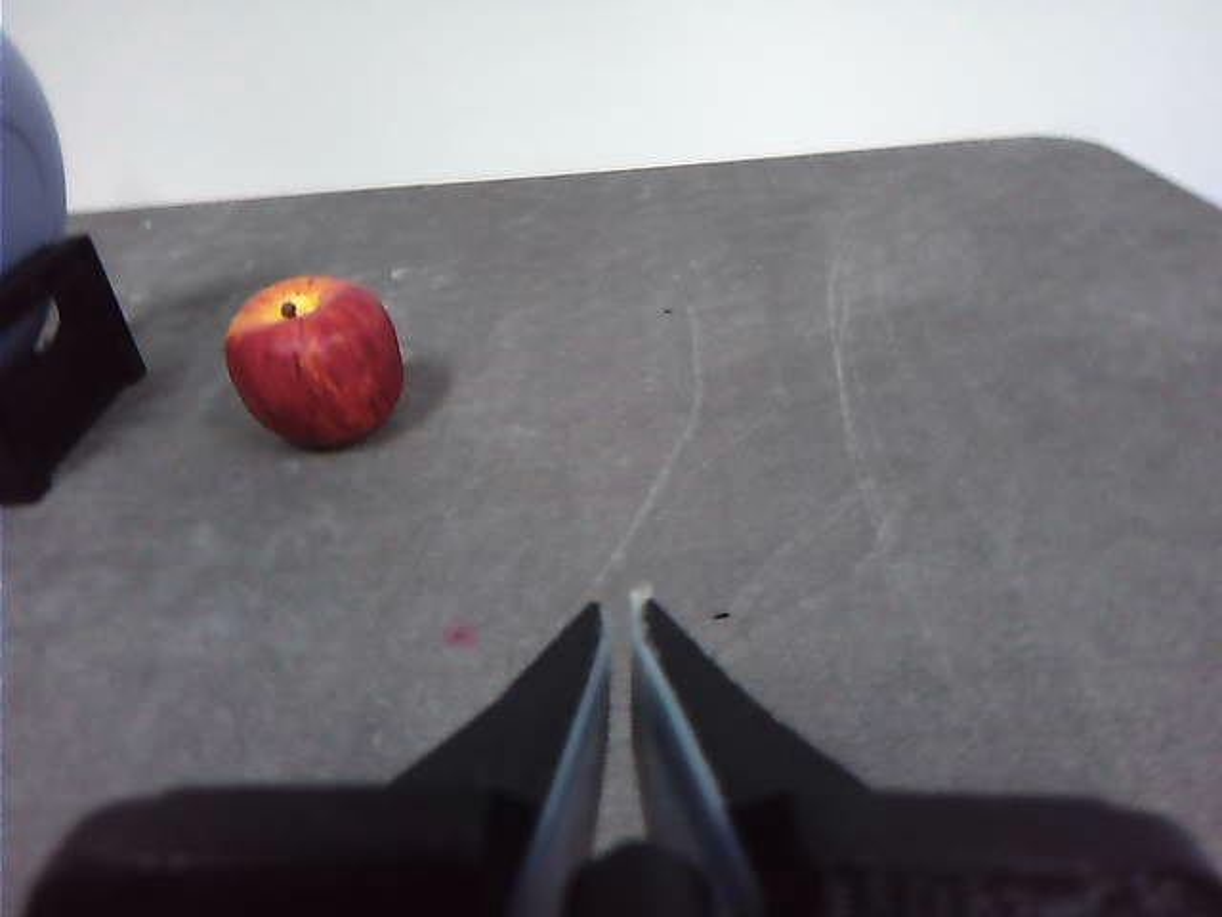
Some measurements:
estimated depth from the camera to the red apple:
35.8 cm
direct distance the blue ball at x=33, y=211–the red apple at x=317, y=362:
17.3 cm
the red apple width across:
7.1 cm
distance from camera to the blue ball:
40.2 cm
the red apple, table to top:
6.5 cm
